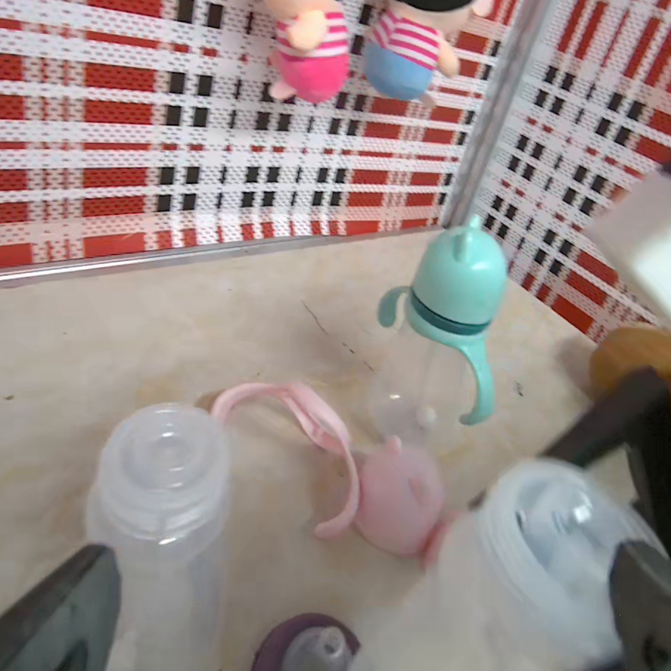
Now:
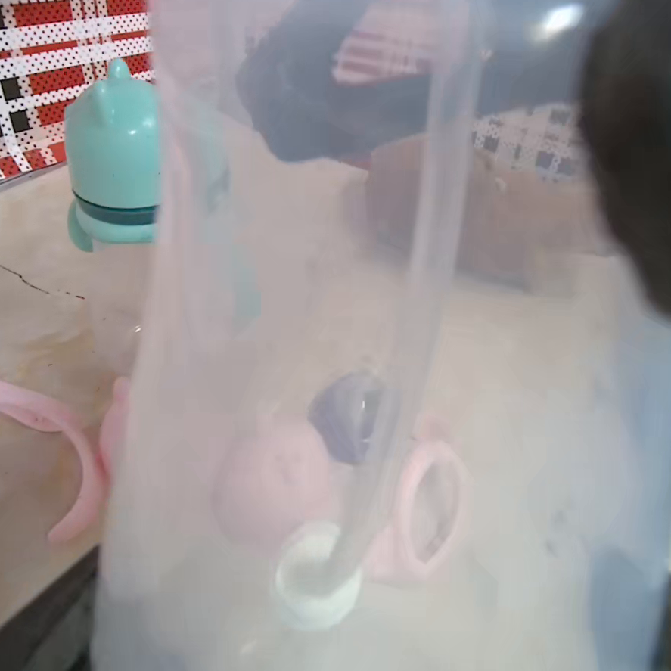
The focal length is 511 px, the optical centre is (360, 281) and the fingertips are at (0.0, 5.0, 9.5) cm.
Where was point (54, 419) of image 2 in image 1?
[345, 445]
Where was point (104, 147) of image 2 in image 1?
[451, 273]
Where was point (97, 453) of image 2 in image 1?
[360, 484]
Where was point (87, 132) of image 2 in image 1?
[442, 257]
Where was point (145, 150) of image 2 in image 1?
[477, 284]
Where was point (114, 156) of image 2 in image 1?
[455, 280]
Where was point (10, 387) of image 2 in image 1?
[328, 408]
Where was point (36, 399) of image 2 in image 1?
[340, 424]
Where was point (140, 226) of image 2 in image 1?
[450, 333]
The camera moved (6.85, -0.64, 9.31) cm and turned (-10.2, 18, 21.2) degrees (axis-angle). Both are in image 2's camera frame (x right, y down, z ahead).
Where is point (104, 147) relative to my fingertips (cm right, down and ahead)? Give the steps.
In image 1: (451, 273)
Lens distortion: small
With the camera's turn undone = (451, 273) rotated by (10.2, -18, -21.2) degrees = (266, 179)
Parallax in x = 266 - 104 = 162 px
Pixels from centre = 266 - 360 = -94 px
Depth = (focal length · move right - pixels from centre · move ahead) / parallax = (511 · 6.85 - (-94) · 9.31) / 162 = (3500.35 - (-875.14)) / 162 = 4375.49 / 162 = 27.0 cm
Right of the camera ≈ -13.6 cm
Down from the camera ≈ -6.6 cm
Offset = (right, down, depth) - fingertips = (-13.6, -6.6, 27.0) - (0.0, 5.0, 9.5) = (-13.6, -11.6, 17.5) cm
Is that point where the fingertips would close? no
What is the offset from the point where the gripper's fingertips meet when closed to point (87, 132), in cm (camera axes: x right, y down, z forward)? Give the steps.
In image 1: (442, 257)
Lens distortion: small
With the camera's turn undone = (442, 257) rotated by (10.2, -18, -21.2) degrees = (251, 166)
Parallax in x = 251 - 87 = 164 px
Pixels from centre = 251 - 360 = -109 px
Depth = (focal length · move right - pixels from centre · move ahead) / parallax = (511 · 6.85 - (-109) · 9.31) / 164 = (3500.35 - (-1014.79)) / 164 = 4515.14 / 164 = 27.5 cm
Right of the camera ≈ -14.8 cm
Down from the camera ≈ -7.5 cm
Offset = (right, down, depth) - fingertips = (-14.8, -7.5, 27.5) - (0.0, 5.0, 9.5) = (-14.8, -12.5, 18.0) cm
Is that point where the fingertips would close? no
